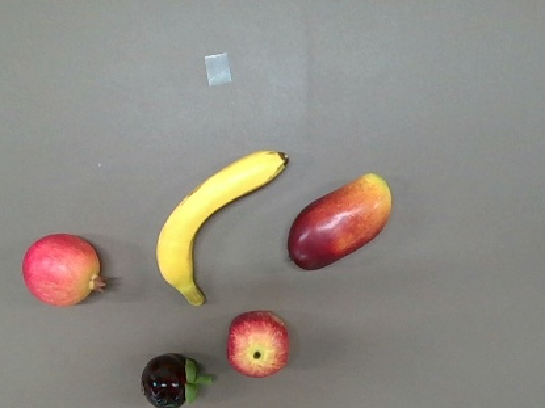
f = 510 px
Prompt: quick one: in the image, would the banana @ (248, 173) go down or up to get to the apple @ (258, 337)?
Response: down

Prompt: Is the apple @ (258, 337) skinnier than 12 centimeters?
Response: yes

